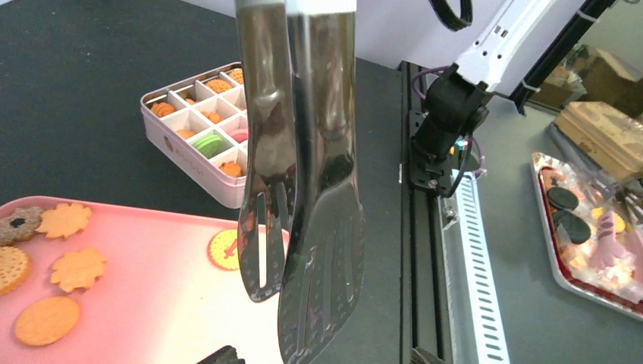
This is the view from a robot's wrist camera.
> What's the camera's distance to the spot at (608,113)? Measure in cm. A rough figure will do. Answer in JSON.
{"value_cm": 72}
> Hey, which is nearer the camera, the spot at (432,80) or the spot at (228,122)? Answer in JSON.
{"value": "spot at (228,122)"}
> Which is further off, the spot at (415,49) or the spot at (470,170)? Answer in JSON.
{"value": "spot at (415,49)"}
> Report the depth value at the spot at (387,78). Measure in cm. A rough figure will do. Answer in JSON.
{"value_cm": 71}
